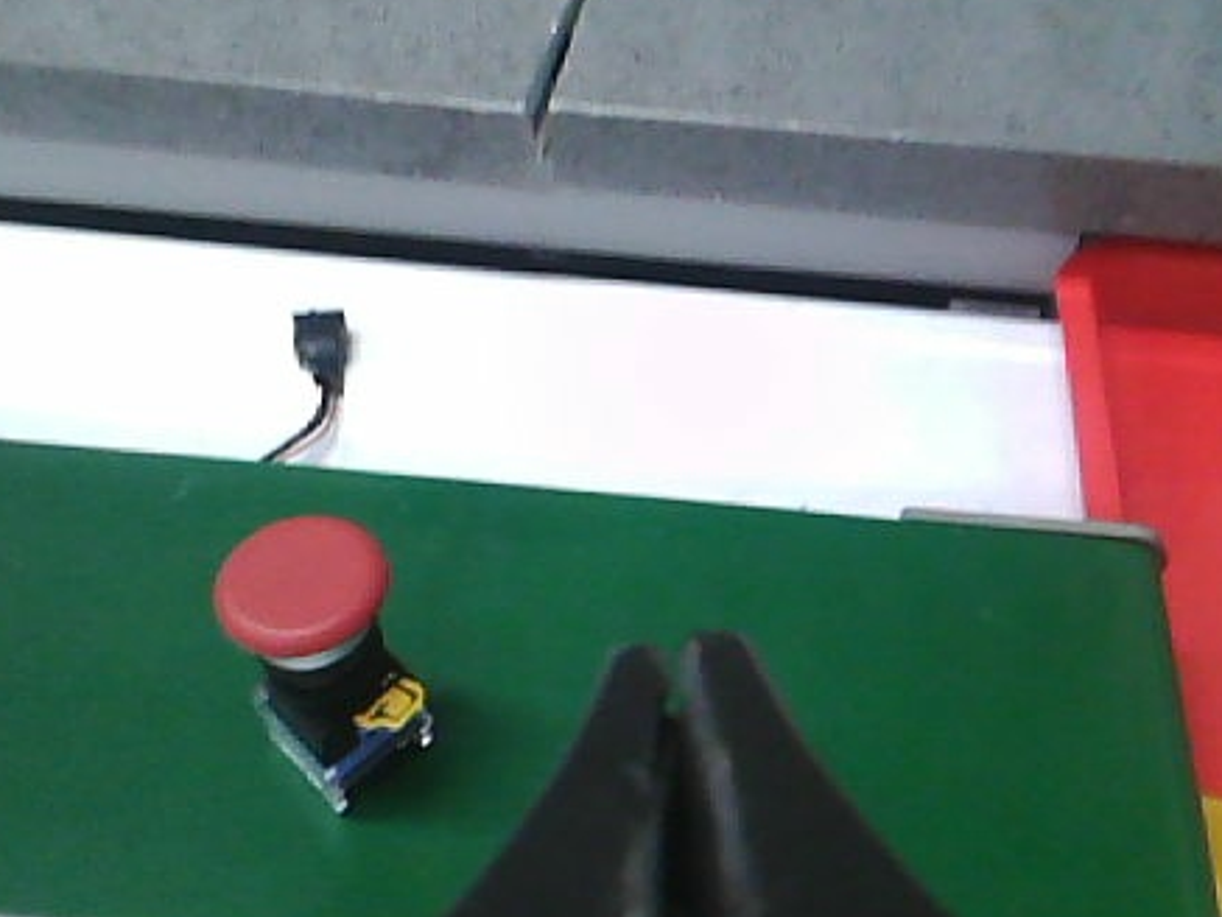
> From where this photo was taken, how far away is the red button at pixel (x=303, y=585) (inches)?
12.0 inches
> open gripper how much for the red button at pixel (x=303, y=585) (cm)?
3.8 centimeters
